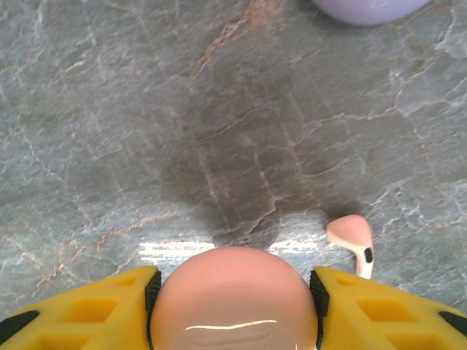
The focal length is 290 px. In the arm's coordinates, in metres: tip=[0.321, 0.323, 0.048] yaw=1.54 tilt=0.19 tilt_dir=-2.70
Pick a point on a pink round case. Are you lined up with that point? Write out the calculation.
Pink round case: pixel (233, 295)
Spot straight below the gripper: (237, 279)
Gap right in the picture: about 0.001 m
Gap up in the picture: about 0.009 m (measured parallel to the ground, though from here the point appears below the landing spot)
Picture right, in the arm's axes = (cos(yaw), sin(yaw)) = (cos(1.54), sin(1.54)) = (0.031, 1.000)
Picture up, in the arm's axes = (-sin(yaw), cos(yaw)) = (-1.000, 0.031)
Move = gap right * picture right + gap up * picture up = 0.001 * (0.031, 1.000) + 0.009 * (-1.000, 0.031) = (-0.009, 0.001) m
New position = tip + move = (0.321, 0.323) + (-0.009, 0.001) = (0.312, 0.324) m
Distance to move = sqrt((-0.009)^2 + 0.001^2) = 0.009 m
Lined up (within 0.02 m)? 0.009 < 0.02, so yes
